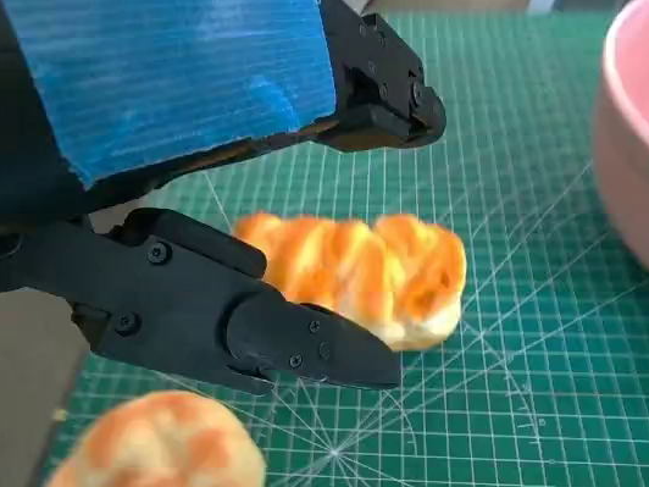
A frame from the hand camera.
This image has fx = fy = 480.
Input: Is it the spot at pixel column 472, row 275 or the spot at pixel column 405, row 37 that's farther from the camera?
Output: The spot at pixel column 405, row 37
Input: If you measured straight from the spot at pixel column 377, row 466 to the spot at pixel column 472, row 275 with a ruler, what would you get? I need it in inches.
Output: 4.3 in
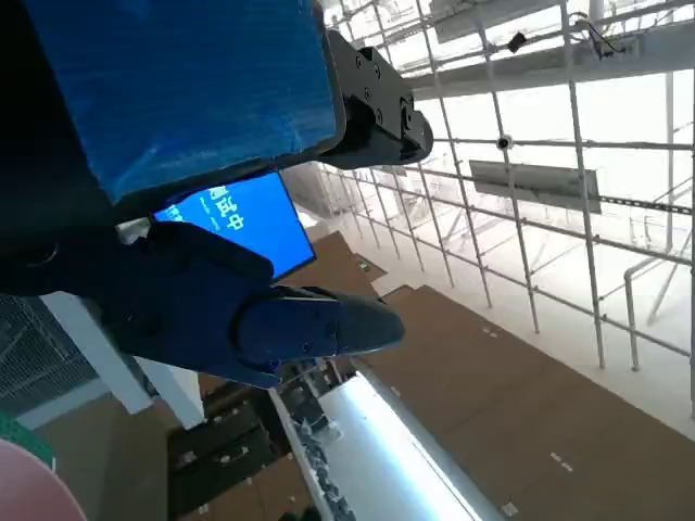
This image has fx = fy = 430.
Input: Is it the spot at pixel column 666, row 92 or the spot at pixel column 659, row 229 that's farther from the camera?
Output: The spot at pixel column 659, row 229
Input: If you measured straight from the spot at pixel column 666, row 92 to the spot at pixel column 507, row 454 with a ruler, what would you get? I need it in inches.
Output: 79.7 in
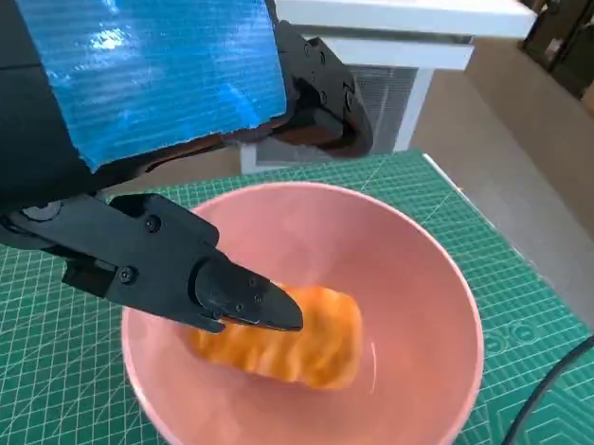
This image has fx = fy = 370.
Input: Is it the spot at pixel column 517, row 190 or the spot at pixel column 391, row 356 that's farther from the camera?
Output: The spot at pixel column 517, row 190
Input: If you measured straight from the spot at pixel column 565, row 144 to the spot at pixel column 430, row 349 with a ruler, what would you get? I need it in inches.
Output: 80.2 in
